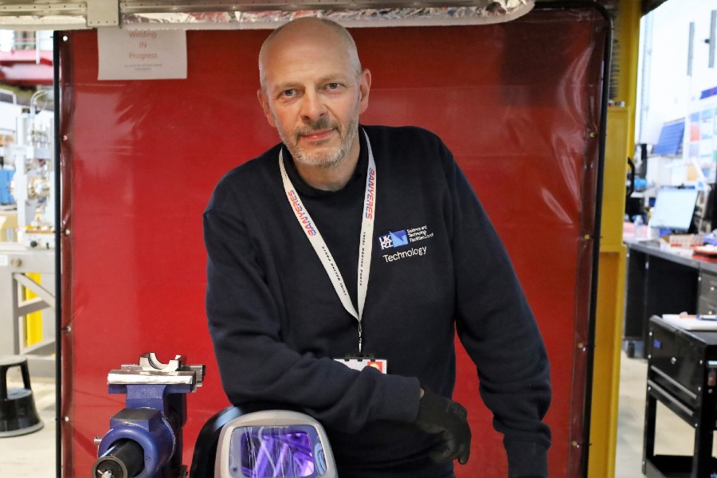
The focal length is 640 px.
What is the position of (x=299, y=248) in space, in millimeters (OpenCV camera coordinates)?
(-135, 21, 1457)

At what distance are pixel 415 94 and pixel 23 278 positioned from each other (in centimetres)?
363

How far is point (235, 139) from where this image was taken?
2.70 m

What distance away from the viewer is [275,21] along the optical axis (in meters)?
2.42

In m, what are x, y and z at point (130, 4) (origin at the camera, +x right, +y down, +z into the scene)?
(-0.86, -0.88, 2.41)

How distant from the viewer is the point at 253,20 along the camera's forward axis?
2.43 meters

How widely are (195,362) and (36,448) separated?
164 centimetres

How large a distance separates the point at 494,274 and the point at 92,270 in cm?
200

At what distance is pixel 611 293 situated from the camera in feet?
9.02

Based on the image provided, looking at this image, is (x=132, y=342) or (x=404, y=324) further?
(x=132, y=342)

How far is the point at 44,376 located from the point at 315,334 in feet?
14.4

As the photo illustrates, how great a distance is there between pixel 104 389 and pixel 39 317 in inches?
139

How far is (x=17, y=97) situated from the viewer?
1099cm

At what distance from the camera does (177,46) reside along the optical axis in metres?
2.63

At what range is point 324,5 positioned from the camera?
93.1 inches

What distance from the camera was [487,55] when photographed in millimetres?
2572

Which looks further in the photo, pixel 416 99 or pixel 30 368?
pixel 30 368

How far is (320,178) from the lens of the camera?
59.8 inches

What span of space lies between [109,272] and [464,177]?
1838 mm

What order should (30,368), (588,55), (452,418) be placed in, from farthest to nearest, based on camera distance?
(30,368) → (588,55) → (452,418)

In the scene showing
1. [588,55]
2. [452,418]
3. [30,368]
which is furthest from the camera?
[30,368]

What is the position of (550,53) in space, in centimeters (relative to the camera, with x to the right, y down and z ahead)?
(76, -74, 255)

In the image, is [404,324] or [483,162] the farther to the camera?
[483,162]
